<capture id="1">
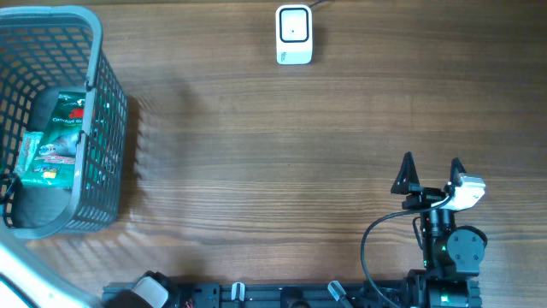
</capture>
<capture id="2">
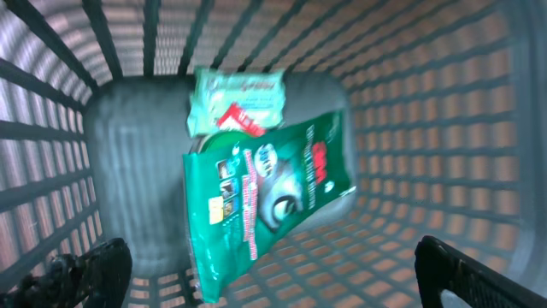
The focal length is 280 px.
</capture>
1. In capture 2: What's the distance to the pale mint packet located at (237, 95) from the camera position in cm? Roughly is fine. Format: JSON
{"answer_cm": 33}
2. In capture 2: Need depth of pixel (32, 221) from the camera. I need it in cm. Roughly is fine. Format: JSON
{"answer_cm": 18}
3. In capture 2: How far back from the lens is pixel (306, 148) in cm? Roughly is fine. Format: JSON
{"answer_cm": 35}
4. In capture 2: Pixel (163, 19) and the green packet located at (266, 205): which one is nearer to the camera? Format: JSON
{"answer": "pixel (163, 19)"}
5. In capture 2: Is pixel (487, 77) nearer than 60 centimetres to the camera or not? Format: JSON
{"answer": true}
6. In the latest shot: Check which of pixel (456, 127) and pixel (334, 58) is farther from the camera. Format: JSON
{"answer": "pixel (334, 58)"}
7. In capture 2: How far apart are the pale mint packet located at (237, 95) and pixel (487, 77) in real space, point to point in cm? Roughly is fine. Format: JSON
{"answer_cm": 26}
